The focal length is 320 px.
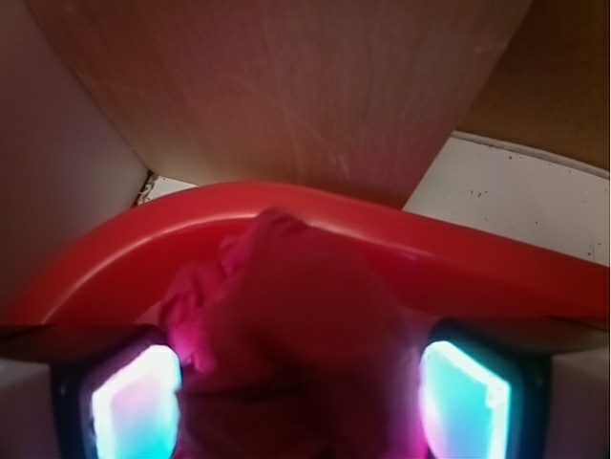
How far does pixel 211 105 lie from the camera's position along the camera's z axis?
0.06 m

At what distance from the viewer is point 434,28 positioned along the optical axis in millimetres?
36

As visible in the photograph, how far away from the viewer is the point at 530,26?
67 mm

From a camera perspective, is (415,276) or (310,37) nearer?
(310,37)

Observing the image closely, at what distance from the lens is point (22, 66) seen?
0.05 meters

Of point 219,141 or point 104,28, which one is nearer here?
point 104,28

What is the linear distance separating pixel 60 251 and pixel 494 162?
0.13 metres

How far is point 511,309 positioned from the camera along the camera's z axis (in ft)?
0.22

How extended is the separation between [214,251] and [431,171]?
70 millimetres

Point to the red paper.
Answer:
[297, 324]

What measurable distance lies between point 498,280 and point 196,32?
72 mm

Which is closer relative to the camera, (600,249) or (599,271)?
(599,271)

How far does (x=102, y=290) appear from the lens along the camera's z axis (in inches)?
2.72

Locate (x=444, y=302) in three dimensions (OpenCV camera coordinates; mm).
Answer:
(36, 16, 72)

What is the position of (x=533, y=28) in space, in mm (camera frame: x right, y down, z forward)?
(58, -49, 67)

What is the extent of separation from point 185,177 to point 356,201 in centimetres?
5.2

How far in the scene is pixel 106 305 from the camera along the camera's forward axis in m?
0.07

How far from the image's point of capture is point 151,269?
0.240ft
